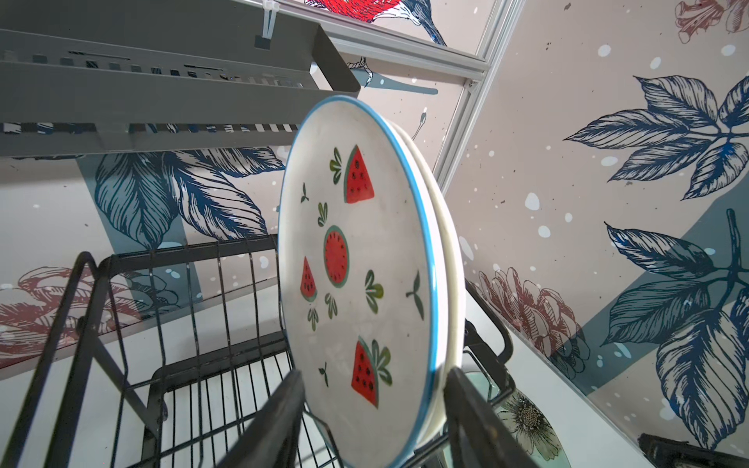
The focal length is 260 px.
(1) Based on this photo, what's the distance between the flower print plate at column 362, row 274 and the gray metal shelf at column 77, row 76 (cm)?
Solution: I'd say 19.2 cm.
